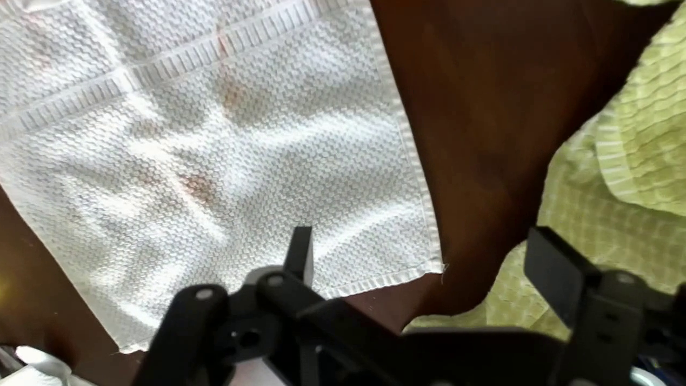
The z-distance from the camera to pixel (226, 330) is 10.9 cm.
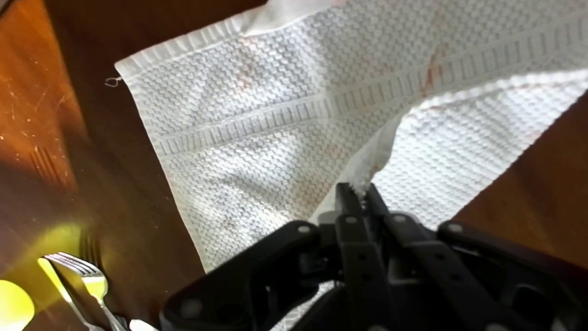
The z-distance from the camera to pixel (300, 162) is 23.0 cm.
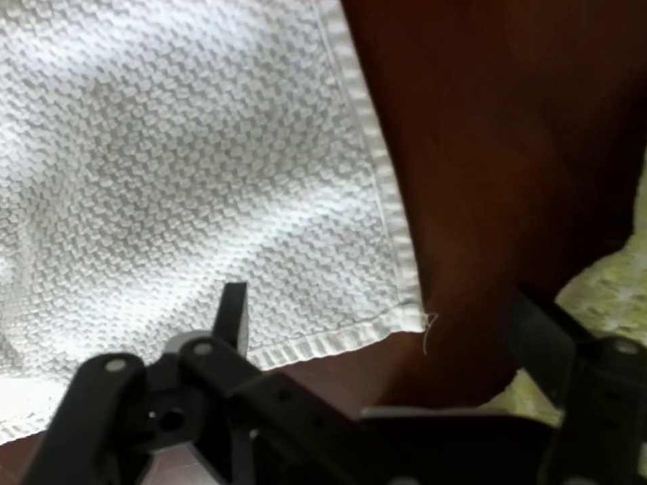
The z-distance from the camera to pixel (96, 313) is 19.6 cm.
